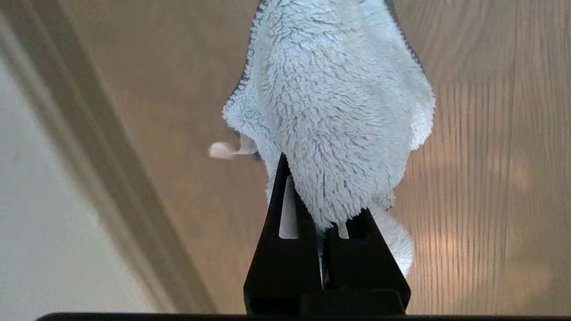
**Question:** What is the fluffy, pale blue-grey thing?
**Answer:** It looks like a soft, fluffy cloth or towel.

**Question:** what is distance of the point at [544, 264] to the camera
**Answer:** Estimated at 291 mm.

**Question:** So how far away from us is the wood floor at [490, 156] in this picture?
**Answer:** Roughly 254 mm from the viewpoint.

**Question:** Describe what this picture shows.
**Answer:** A black two-fingered gripper holds a fluffy, pale cloth above a brown wood-grain surface, with a light-coloured area at the left edge.

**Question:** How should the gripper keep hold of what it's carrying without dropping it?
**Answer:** Keep the fingers closed firmly on the bunched fabric and move smoothly so that it doesn't slip out.

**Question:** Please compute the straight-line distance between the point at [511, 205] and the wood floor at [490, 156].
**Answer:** The distance is about 57 mm.

